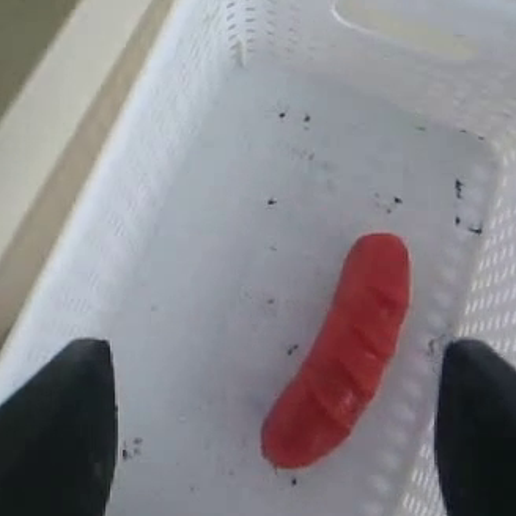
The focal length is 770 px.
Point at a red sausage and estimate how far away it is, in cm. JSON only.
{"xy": [324, 400], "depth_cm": 28.0}
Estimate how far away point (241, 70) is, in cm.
32.7
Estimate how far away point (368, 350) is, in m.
0.29
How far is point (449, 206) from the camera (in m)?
0.32
